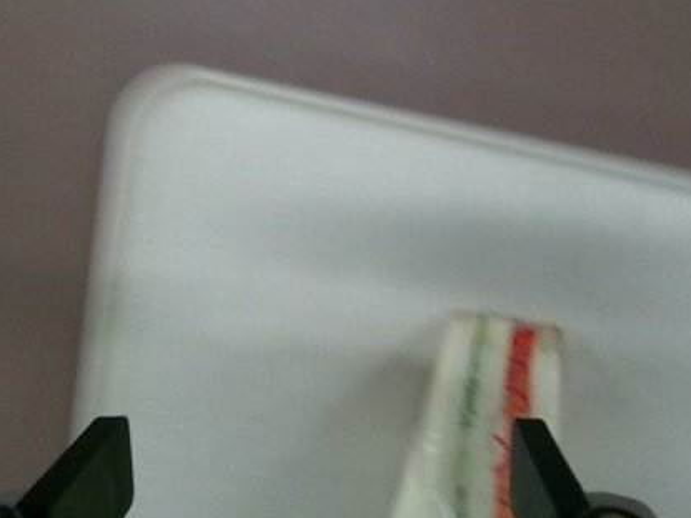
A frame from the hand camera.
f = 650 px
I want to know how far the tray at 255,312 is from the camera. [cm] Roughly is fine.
31 cm
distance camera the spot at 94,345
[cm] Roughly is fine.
32 cm
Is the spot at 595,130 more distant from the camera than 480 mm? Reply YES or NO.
NO
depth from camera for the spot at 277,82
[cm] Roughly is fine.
28 cm
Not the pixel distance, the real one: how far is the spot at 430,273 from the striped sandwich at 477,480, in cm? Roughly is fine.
9 cm
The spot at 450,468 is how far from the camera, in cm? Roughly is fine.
29 cm
